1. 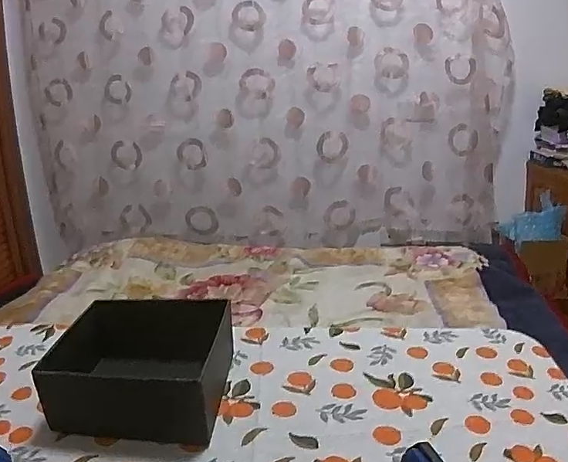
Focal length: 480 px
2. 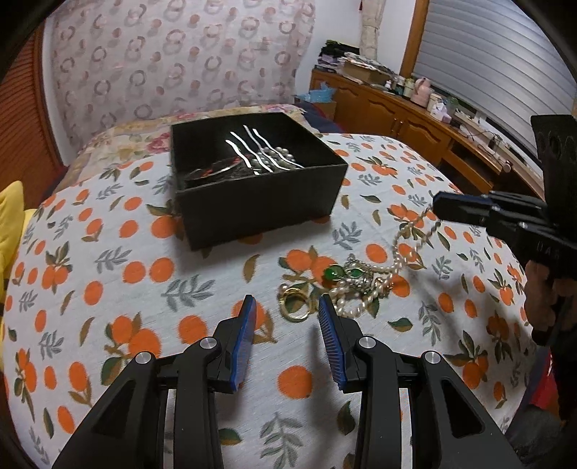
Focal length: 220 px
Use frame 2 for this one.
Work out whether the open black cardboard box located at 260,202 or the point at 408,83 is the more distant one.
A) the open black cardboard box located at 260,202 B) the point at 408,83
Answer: B)
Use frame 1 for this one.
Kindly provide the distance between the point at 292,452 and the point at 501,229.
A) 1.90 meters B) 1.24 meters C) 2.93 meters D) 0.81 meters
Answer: A)
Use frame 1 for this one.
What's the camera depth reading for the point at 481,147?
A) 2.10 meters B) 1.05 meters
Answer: A)
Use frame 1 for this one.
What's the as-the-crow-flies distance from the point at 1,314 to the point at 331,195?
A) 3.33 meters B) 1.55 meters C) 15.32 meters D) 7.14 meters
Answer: B)
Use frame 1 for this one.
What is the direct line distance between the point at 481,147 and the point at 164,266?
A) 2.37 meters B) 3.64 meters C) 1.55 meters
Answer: C)
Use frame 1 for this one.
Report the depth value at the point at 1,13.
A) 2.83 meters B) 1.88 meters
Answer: B)
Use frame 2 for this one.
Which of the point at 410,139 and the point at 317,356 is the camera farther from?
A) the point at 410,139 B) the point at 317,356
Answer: A)
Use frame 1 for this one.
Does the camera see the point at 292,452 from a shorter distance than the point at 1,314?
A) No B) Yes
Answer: B)
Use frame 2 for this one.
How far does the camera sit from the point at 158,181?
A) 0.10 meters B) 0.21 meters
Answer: B)
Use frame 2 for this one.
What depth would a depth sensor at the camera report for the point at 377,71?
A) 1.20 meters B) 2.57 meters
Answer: A)
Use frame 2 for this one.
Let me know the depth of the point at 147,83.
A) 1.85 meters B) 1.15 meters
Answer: B)
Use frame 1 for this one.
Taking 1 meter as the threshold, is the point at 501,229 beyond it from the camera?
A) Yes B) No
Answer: A)
